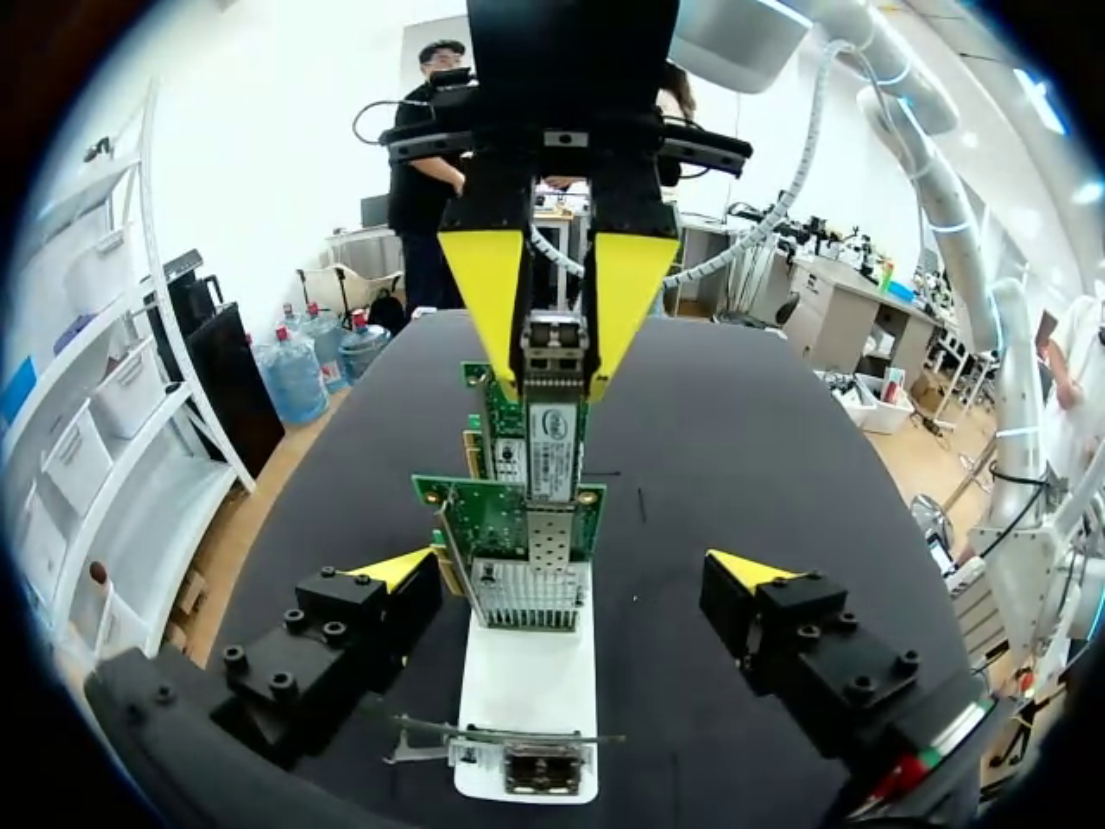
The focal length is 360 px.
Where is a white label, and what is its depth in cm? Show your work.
Pixel: (549, 418)
Edges: (529, 453), (574, 453)
Apparent size = 574 - 529 = 45 px
True size ≈ 1.3 cm
Depth = focal length * true size / apparent size = 360 * 1.3 / 45 = 10.4 cm
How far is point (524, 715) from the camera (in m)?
0.158
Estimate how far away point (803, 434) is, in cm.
37.7
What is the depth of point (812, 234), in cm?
149.1
